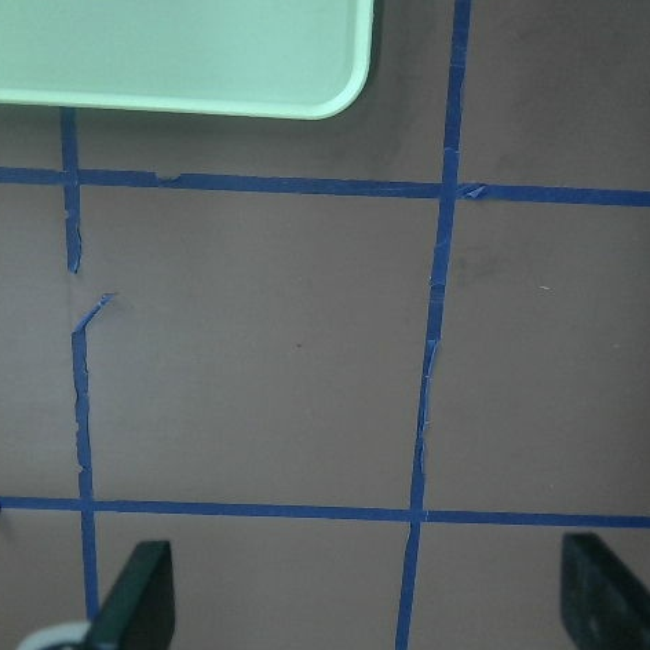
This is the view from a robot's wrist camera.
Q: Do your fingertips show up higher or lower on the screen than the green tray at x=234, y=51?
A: Lower.
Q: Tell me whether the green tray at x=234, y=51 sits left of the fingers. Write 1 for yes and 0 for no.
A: 1
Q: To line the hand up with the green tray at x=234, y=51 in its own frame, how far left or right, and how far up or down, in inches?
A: Left: 2.5 inches and up: 7.8 inches.
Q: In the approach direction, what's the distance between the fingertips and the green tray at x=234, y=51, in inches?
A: Approximately 10.0 inches.
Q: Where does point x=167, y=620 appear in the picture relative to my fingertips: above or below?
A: Below.
